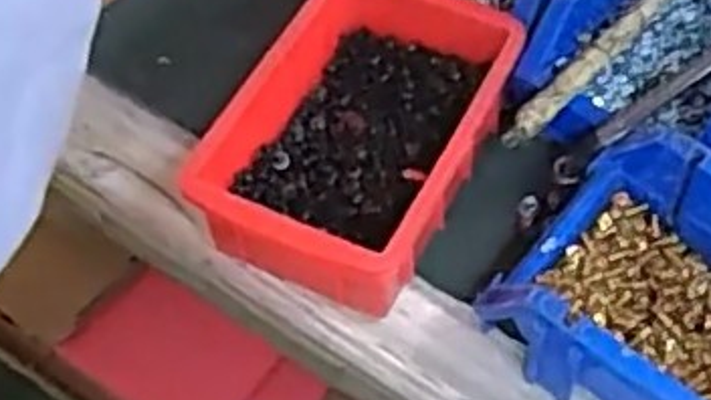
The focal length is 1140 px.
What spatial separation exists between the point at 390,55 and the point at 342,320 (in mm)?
134

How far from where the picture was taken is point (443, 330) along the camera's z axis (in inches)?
19.20

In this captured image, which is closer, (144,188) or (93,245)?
(144,188)

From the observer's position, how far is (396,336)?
48.3cm

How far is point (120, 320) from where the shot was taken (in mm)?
890

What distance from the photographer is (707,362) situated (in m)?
0.445

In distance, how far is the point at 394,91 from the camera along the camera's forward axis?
537 mm

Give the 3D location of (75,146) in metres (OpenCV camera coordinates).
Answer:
(-0.126, -0.025, 0.533)

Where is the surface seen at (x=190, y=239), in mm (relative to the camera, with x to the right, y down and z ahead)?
(-71, 17, 509)

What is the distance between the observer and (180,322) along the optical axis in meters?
0.891

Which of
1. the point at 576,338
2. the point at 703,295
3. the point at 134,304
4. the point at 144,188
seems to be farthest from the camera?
the point at 134,304

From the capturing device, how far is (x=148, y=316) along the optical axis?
0.890 meters

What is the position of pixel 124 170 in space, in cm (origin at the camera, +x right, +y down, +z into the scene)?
(-10.4, -1.4, 53.0)

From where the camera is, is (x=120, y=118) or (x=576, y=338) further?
(x=120, y=118)

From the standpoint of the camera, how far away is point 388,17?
53.7cm

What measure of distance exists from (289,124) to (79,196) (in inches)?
3.88

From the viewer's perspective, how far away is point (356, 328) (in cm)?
48.3

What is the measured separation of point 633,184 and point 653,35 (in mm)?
95

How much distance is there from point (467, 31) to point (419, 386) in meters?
0.166

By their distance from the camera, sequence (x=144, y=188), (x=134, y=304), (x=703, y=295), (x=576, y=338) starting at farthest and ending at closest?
(x=134, y=304) → (x=144, y=188) → (x=703, y=295) → (x=576, y=338)

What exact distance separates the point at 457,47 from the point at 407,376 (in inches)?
6.25

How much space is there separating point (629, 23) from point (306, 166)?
16.4 centimetres
